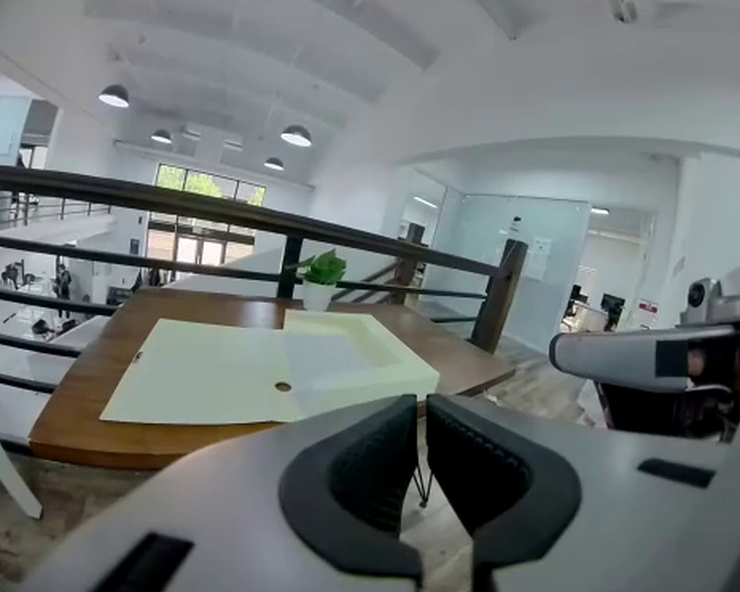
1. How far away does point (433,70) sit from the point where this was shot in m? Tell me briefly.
2.51 m or so.
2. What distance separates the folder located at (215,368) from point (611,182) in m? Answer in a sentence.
I'd say 3.91 m.
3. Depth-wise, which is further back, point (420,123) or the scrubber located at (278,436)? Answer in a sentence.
I can't see the scrubber here.
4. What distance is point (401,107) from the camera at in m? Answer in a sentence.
It's 3.08 m away.
